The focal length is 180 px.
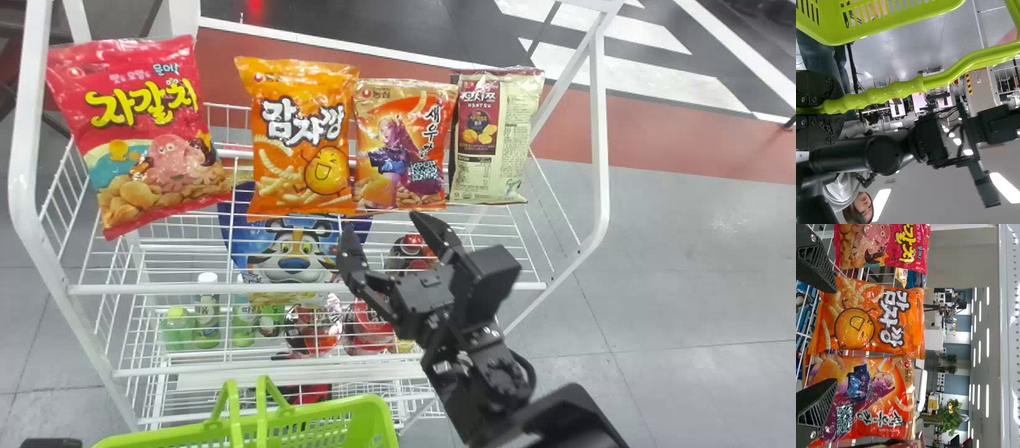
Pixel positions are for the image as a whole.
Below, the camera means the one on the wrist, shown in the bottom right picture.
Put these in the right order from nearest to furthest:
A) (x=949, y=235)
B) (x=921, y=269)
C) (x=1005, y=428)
(x=1005, y=428) → (x=921, y=269) → (x=949, y=235)

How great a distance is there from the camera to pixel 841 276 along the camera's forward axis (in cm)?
42.3

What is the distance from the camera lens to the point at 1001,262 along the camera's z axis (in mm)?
410

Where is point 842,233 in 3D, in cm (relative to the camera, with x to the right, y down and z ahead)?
(-14.0, -22.0, 38.8)

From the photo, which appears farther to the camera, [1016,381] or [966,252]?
[966,252]

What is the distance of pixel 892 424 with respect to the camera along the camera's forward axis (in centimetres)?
34.8

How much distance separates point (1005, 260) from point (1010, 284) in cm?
6.1

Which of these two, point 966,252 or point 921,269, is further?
point 966,252

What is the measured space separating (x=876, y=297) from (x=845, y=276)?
12.9 cm

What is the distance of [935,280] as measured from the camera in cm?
229.1

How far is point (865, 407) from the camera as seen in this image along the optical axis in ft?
1.109

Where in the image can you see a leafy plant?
[948, 417]

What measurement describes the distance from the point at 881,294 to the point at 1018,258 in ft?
1.038

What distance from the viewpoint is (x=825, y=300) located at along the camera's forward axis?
0.343 m

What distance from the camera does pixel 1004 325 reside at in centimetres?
37.7

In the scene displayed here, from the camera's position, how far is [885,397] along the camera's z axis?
35.1cm

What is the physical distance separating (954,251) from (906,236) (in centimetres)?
162.8

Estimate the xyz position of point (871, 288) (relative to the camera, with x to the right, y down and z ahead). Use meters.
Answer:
(-0.072, -0.095, 0.366)
